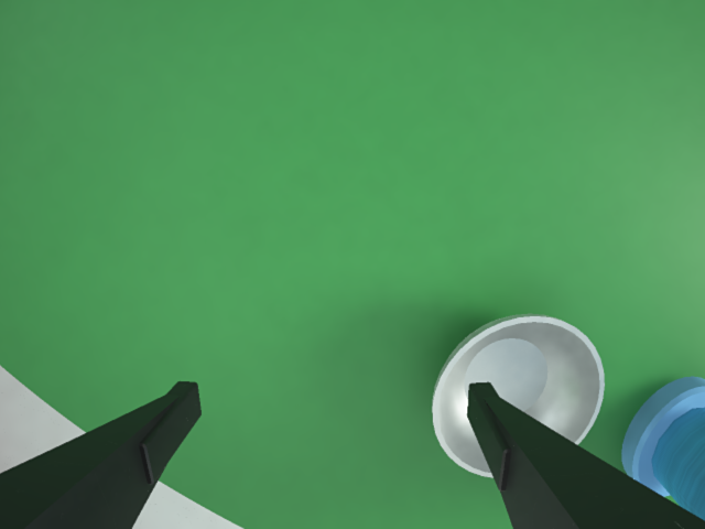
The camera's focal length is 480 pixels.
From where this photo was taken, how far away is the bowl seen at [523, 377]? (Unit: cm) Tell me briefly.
26cm.
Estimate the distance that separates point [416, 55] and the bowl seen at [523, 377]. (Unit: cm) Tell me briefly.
Straight line: 19cm.
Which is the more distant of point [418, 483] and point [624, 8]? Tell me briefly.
Point [418, 483] is farther.
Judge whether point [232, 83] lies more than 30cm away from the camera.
no
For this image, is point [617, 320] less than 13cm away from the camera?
no
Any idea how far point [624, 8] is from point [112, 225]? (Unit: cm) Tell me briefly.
I get 33cm.
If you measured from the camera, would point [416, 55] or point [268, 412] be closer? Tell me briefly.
Should be point [416, 55].
